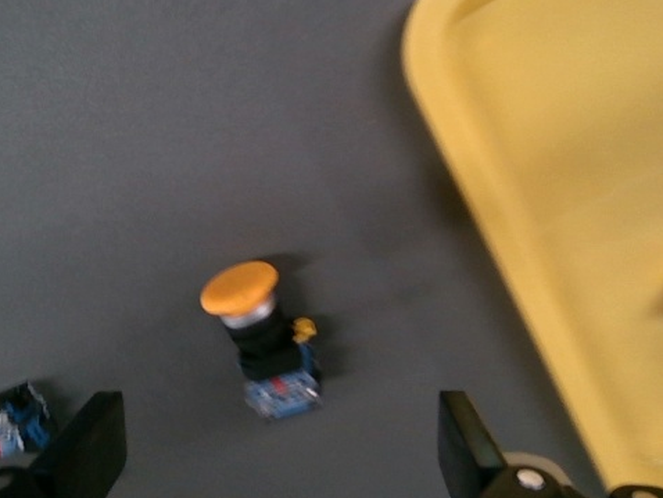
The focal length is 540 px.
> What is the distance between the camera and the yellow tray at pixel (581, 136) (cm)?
~25.3 cm.
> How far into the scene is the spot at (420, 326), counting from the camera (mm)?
~294 mm.
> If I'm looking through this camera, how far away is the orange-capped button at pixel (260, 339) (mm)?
~260 mm.
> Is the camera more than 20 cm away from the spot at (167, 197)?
Yes.
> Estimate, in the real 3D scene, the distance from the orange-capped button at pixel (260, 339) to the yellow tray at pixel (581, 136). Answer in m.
~0.180 m.
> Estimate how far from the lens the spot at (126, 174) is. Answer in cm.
~25.4 cm.
